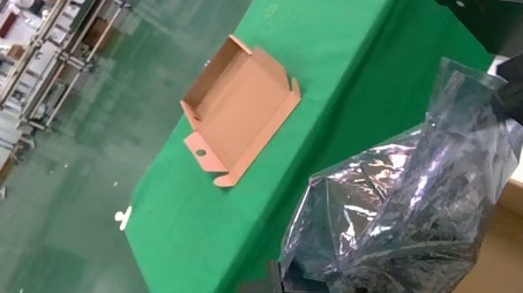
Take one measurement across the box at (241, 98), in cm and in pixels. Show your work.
Actual size ~ 30.0 cm
Edge pixels: (195, 158), (273, 58)
Apparent size = sqrt((273 - 195)**2 + (158 - 58)**2) = 127 px
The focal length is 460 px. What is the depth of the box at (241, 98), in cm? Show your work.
Distance = focal length * actual size / apparent size = 460 * 30.0 / 127 = 108.7 cm
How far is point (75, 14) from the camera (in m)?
6.550
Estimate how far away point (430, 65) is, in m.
0.937
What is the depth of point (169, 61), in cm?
459.2
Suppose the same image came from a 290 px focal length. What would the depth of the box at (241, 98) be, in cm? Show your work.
Distance = focal length * actual size / apparent size = 290 * 30.0 / 127 = 68.5 cm
